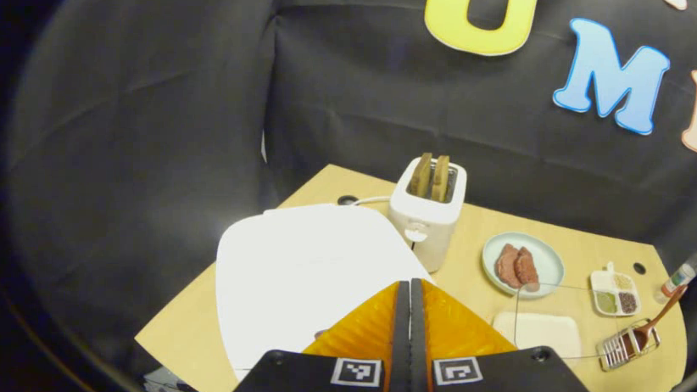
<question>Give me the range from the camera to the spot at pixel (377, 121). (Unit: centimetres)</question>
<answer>~81.8 cm.</answer>
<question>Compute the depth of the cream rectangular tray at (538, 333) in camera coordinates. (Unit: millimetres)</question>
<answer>~377 mm.</answer>
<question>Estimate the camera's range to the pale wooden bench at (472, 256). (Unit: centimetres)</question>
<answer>~60.4 cm.</answer>
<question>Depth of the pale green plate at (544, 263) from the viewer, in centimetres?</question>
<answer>~53.9 cm.</answer>
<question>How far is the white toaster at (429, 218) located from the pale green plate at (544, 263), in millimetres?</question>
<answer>~380 mm.</answer>
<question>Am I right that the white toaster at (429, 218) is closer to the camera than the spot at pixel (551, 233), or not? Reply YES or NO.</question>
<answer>YES.</answer>
